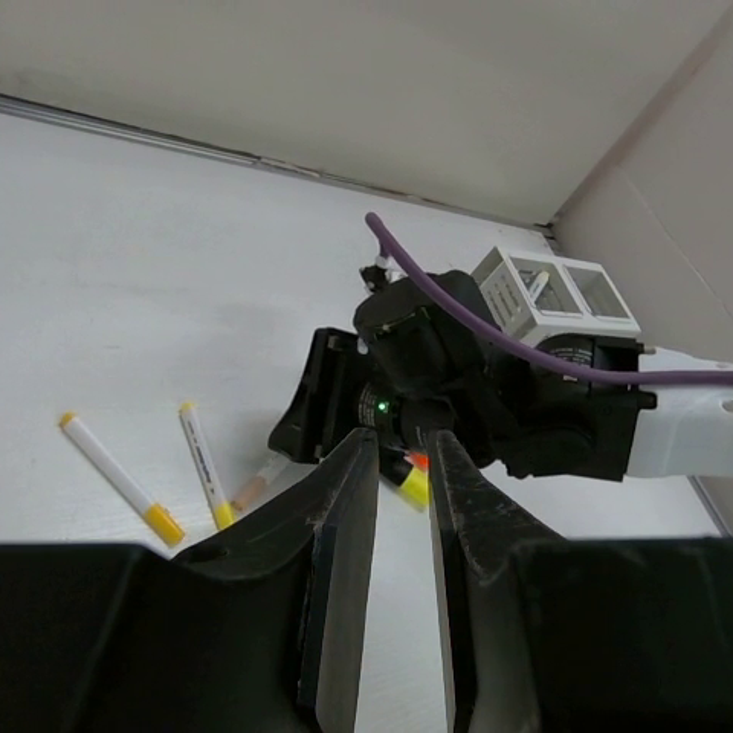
Input: Figure out the distance from the fingertips to the yellow cap at x=156, y=518.
A) 0.331 m
B) 1.064 m
C) 0.594 m
Output: A)
